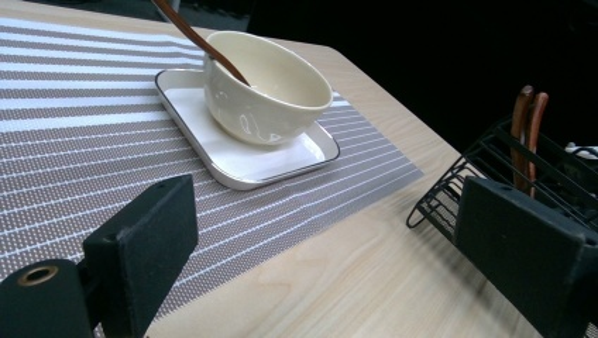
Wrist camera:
Input: I'm about to grab the cream bowl. How wide is it? No need to be exact.
Output: It's about 10 cm across.
Input: Depth reading at the dark brown wooden spoon? No need to be exact.
Output: It's roughly 23 cm from the lens.
Input: In this picture, how far from the camera is the striped placemat? No need to be exact.
Output: Close to 22 cm.
